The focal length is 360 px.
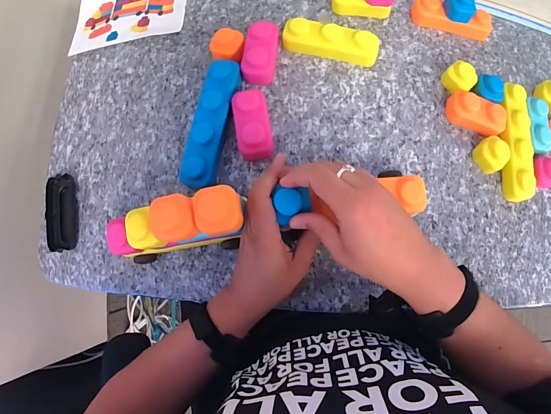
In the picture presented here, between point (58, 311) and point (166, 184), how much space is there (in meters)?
0.581

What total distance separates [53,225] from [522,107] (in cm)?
71.5

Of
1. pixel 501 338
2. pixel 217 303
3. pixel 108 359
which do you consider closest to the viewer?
pixel 501 338

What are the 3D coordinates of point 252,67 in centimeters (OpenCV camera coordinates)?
(-3.2, -18.6, 45.0)

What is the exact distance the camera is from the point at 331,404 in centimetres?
25.1

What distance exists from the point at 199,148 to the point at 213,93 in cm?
7.5

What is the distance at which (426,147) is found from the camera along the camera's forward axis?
45.1 centimetres

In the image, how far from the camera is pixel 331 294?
43.6 centimetres

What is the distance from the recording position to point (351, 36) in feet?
1.435

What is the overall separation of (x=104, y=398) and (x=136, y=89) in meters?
0.428

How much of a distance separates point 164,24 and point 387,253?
1.597 feet

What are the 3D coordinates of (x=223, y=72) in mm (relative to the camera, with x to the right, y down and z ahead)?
(-70, -175, 437)

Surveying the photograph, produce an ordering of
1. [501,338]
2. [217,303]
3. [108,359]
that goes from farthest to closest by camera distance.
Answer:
[108,359] > [217,303] > [501,338]

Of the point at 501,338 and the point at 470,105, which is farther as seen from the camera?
the point at 470,105

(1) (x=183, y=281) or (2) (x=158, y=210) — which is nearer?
(2) (x=158, y=210)

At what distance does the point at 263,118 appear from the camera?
43.3 cm

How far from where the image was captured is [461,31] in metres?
0.465

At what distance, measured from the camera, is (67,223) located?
0.459 meters

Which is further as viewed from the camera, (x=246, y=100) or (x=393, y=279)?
(x=246, y=100)

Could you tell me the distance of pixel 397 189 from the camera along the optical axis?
38.0cm

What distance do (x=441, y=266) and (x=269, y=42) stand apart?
352mm

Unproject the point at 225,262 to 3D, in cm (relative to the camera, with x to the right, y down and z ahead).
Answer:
(-6.5, 7.1, 45.2)

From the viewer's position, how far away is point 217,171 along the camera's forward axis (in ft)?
1.529
